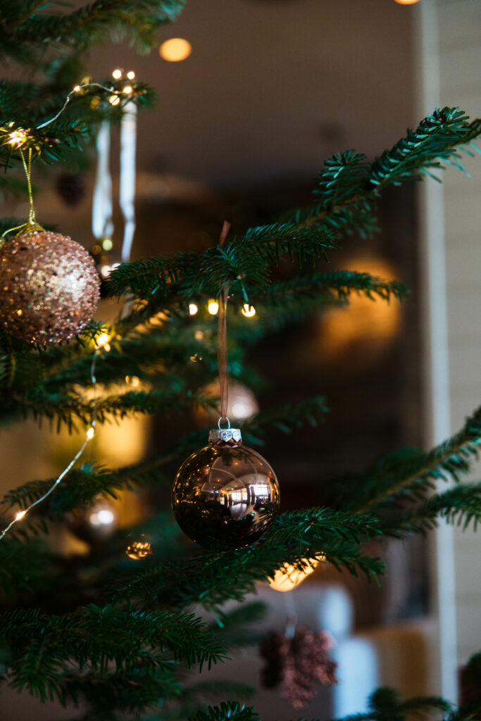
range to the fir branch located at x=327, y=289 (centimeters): 67.5
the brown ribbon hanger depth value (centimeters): 59.0
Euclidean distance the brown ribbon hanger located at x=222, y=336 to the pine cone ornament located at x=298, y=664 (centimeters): 28.7
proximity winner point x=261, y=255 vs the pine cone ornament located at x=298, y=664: point x=261, y=255
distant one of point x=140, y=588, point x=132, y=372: point x=132, y=372
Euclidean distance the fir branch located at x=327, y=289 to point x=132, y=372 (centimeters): 13.5
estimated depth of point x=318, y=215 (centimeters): 60.6
